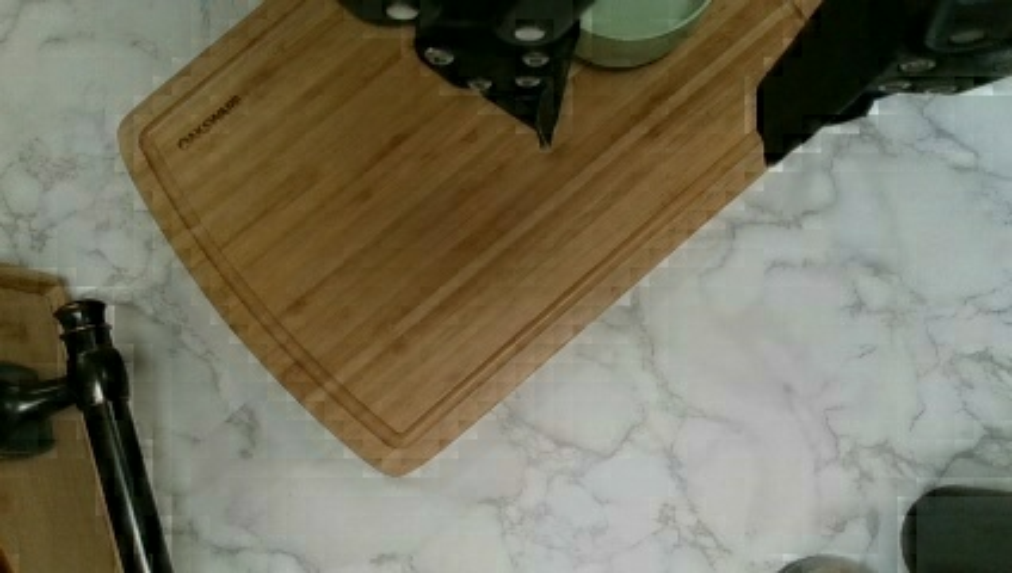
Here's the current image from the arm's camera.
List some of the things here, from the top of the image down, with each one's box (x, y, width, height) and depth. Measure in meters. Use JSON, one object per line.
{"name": "wooden cutting board", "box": [119, 0, 693, 475], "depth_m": 0.462}
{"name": "wooden cutting board", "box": [0, 265, 122, 308], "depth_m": 0.390}
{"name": "black plastic object", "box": [55, 301, 117, 272], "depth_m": 0.379}
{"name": "black plastic object", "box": [0, 363, 72, 95], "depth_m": 0.377}

